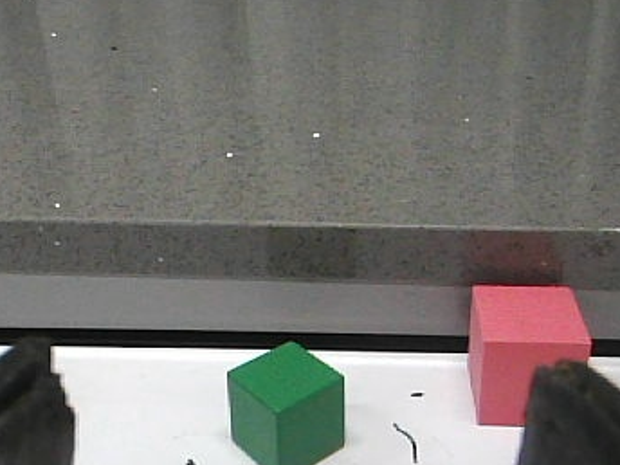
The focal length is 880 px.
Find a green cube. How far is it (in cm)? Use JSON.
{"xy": [287, 411], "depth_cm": 46.8}
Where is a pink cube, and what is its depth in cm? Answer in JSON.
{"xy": [523, 328], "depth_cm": 50.8}
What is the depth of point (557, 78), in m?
0.807
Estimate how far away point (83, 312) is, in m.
0.599
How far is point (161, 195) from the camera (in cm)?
59.5
